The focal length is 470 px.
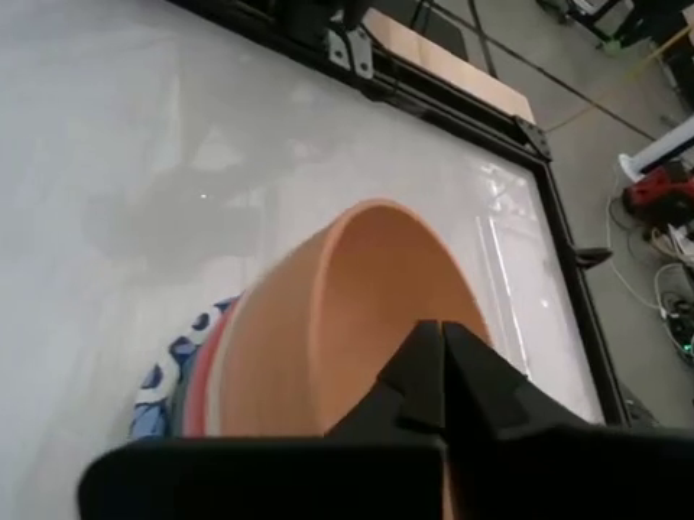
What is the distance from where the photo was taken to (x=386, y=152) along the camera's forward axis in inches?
20.23

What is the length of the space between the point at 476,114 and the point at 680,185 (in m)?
2.706

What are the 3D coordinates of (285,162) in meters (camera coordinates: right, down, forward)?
(-0.055, -0.090, 0.435)

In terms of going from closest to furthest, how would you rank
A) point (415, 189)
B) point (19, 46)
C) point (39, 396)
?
point (39, 396)
point (19, 46)
point (415, 189)

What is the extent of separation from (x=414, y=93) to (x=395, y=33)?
0.340ft

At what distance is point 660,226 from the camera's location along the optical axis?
9.237 feet

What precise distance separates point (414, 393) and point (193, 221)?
12.82 inches

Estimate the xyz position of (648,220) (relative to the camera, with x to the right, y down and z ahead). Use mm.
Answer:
(1932, -255, 2807)

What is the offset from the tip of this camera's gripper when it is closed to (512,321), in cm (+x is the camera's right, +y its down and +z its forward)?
(16.3, 4.9, 39.0)

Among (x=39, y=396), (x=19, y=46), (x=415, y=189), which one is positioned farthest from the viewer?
(x=415, y=189)

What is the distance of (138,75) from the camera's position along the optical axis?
404 millimetres

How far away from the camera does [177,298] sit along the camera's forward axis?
327 mm

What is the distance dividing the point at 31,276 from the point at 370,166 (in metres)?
0.311

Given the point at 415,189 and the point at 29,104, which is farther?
the point at 415,189

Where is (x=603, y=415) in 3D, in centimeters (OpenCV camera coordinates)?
(28.8, 17.5, 49.5)

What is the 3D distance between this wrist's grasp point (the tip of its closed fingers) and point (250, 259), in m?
0.277

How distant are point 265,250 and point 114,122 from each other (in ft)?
0.499

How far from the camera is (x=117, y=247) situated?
0.328 meters

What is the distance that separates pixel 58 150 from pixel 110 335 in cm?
14.4

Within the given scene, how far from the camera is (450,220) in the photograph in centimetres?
52.1

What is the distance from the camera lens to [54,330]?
283 millimetres

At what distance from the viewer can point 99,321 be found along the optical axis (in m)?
0.297

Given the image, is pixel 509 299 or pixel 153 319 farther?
pixel 509 299

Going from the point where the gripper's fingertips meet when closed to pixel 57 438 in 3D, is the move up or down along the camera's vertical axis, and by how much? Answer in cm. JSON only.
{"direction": "down", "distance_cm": 7.6}

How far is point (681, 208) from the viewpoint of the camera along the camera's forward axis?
106.51 inches

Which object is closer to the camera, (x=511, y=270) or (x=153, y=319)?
(x=153, y=319)

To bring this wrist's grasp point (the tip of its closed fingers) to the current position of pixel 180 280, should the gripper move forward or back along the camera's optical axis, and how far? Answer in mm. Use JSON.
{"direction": "forward", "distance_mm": 227}
